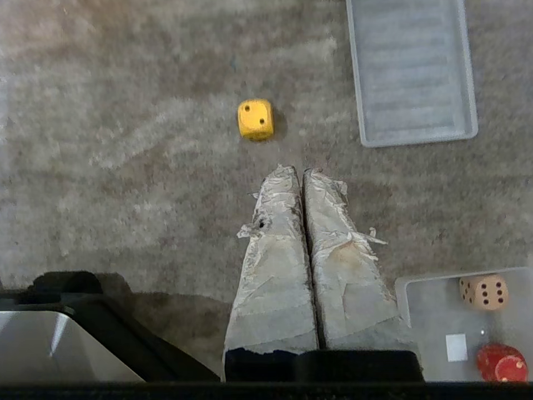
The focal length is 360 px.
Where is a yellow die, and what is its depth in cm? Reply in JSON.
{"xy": [254, 109], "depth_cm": 54.7}
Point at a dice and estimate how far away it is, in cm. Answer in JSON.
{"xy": [483, 289], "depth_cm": 51.3}
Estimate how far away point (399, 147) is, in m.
0.58
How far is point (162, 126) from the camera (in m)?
0.60
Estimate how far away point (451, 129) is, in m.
0.57
